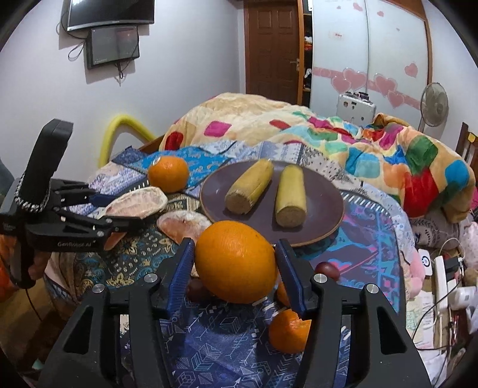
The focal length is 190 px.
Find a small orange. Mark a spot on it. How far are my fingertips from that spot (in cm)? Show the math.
Where the fingertips would meet: pixel (235, 248), depth ≈ 12.9 cm
Small orange: pixel (168, 174), depth ≈ 25.4 cm
Ahead = object depth - fingertip depth = 25.4 - 12.9 = 12.5 cm
Right of the fingertips ≈ -9.5 cm
Down from the fingertips ≈ -7.0 cm
Total distance = sqrt(ahead^2 + right^2 + down^2) = sqrt(12.5^2 + (-9.5)^2 + (-7.0)^2) = 17.2 cm
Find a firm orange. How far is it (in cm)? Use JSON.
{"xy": [234, 261], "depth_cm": 9.8}
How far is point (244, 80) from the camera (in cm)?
241.1
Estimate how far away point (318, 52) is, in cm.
132.1
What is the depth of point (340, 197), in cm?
22.4
